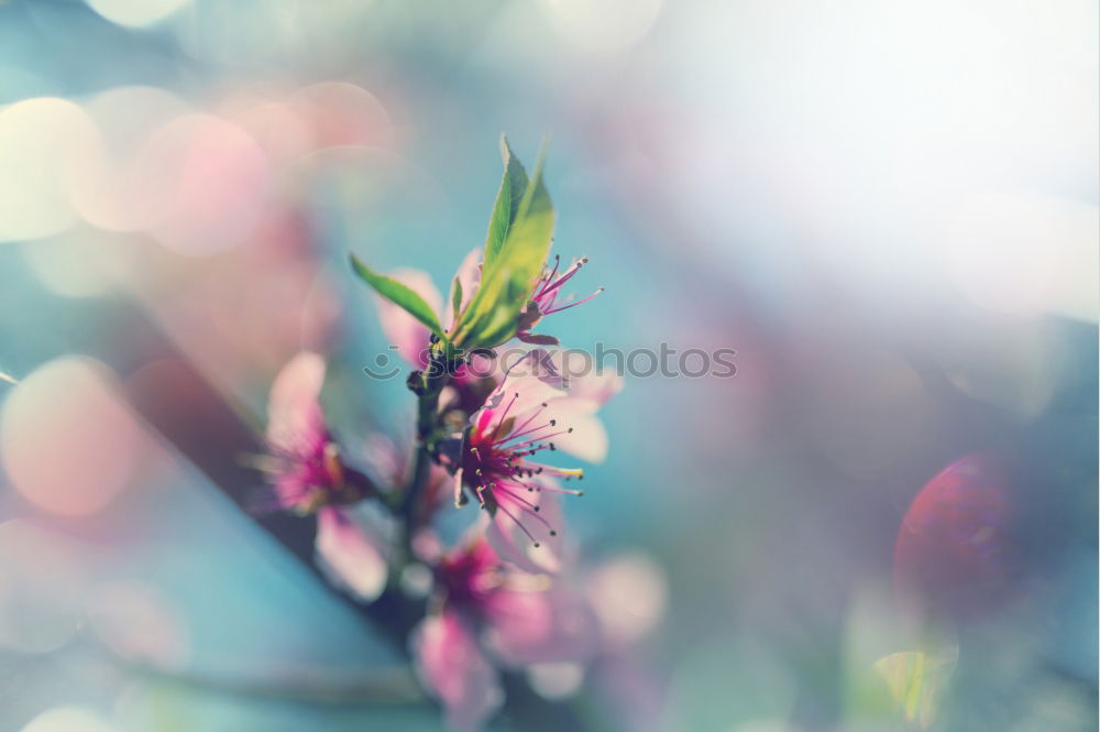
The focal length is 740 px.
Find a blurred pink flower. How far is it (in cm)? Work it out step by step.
Position in the image: (320, 479)
Opposite edges: (283, 367), (369, 600)
Apparent size = √((369 - 283)² + (600 - 367)²) = 248 px
Physical size ≈ 3.4 cm
Depth = focal length · physical size / apparent size = 740 · 3.4 / 248 = 10.1 cm
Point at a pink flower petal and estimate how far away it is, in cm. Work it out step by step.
Position in the image: (297, 405)
Opposite edges: (290, 452), (305, 351)
Apparent size = √((305 - 290)² + (452 - 351)²) = 102 px
Physical size ≈ 1.4 cm
Depth = focal length · physical size / apparent size = 740 · 1.4 / 102 = 10.2 cm
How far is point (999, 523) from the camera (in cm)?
14.2
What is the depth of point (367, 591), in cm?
10.3
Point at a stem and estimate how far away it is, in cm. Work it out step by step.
Position in the image: (420, 454)
Opposite edges: (398, 568), (433, 363)
Apparent size = √((433 - 398)² + (568 - 363)²) = 208 px
Physical size ≈ 2.2 cm
Depth = focal length · physical size / apparent size = 740 · 2.2 / 208 = 7.8 cm
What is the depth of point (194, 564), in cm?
14.8
